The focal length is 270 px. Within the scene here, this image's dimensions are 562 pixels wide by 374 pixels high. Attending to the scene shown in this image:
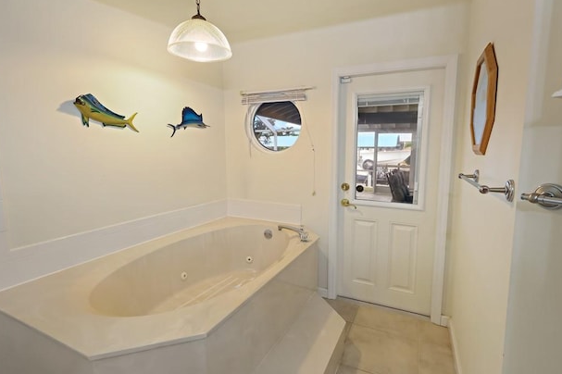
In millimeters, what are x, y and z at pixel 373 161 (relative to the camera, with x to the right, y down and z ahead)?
(781, -214, 2288)

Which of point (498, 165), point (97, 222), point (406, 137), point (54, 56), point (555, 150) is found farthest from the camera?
point (406, 137)

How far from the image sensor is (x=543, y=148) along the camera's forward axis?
0.74m

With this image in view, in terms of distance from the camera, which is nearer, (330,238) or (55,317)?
(55,317)

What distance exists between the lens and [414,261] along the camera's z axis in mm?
2219

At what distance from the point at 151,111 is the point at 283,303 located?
5.53 ft

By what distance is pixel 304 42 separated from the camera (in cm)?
235

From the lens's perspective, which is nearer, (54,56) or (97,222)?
(54,56)

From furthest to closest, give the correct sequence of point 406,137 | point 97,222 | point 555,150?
point 406,137
point 97,222
point 555,150

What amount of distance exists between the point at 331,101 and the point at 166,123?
137 centimetres

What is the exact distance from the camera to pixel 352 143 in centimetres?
232

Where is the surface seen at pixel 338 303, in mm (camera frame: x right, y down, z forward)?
(517, 1043, 2448)

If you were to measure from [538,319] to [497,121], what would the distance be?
0.70 metres

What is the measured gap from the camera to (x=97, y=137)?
1.76 m

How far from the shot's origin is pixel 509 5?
3.26ft

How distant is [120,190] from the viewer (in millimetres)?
1932

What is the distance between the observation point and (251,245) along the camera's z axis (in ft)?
8.54

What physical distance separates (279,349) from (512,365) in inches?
43.1

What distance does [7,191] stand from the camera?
1.40 meters

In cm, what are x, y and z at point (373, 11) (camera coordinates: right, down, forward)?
(68, -129, 200)

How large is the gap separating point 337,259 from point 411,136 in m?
1.22

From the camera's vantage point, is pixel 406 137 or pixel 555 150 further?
pixel 406 137

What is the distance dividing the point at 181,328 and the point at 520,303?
1.18m
